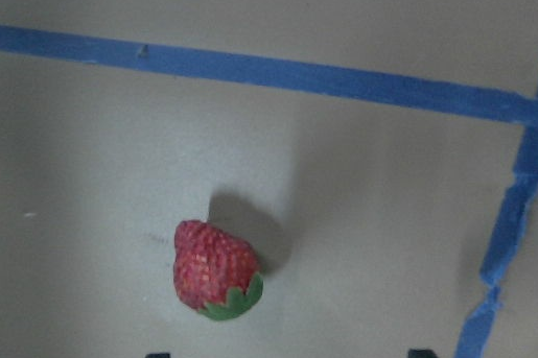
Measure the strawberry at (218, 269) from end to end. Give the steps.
Real span ~ 3.4 cm
Opposite edges: (218, 229), (218, 319)
Apparent span = 319 - 229 = 90 px
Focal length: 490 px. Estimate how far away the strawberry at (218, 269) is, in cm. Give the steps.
Distance from the camera = focal length * real span / apparent span = 490 * 3.4 / 90 = 18.5 cm
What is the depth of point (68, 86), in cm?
18.8
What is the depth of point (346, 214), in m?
0.18
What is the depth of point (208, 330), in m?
0.21
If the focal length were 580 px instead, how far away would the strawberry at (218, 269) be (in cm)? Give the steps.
Distance from the camera = focal length * real span / apparent span = 580 * 3.4 / 90 = 21.9 cm
